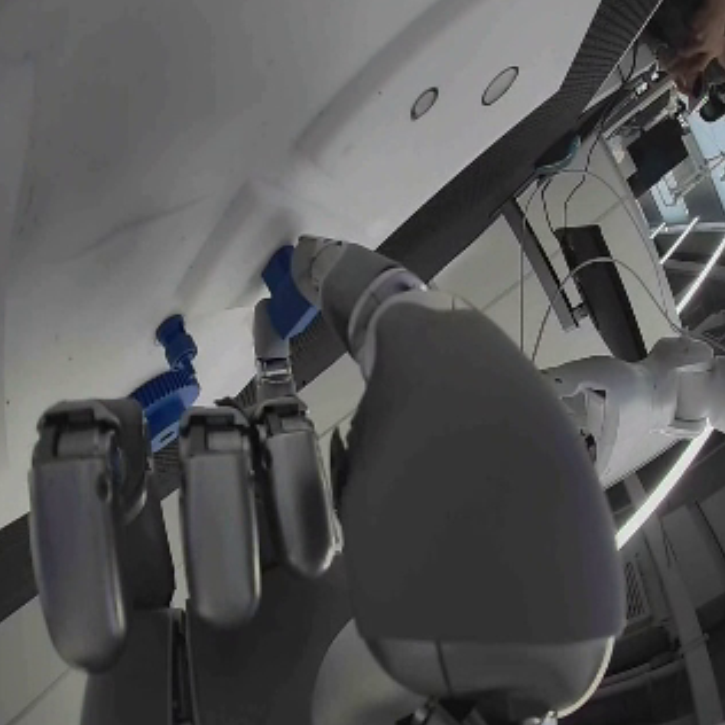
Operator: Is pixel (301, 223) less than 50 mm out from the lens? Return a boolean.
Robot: false
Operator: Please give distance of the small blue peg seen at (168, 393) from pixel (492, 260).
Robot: 1376 mm
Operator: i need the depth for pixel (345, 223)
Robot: 160 mm
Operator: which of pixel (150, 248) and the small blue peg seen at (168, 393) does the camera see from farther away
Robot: the small blue peg seen at (168, 393)
